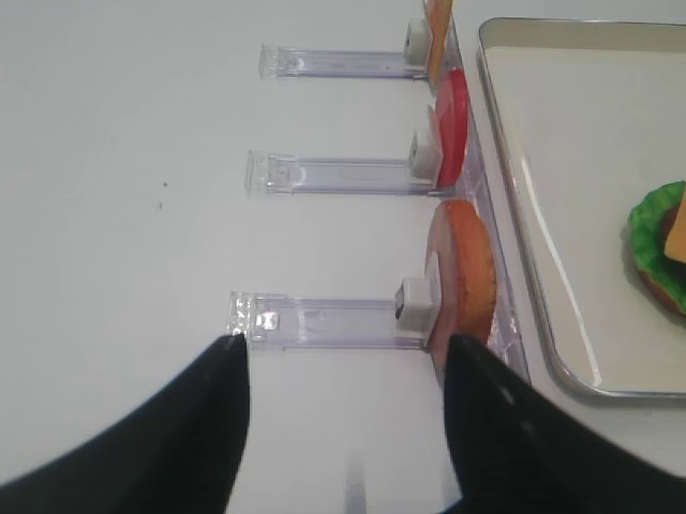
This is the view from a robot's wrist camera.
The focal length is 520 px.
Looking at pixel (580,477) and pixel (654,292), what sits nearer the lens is pixel (580,477).
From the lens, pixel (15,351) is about 32.2 centimetres away.
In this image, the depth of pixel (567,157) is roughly 43.2 centimetres.
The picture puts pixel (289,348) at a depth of 32.9 centimetres.
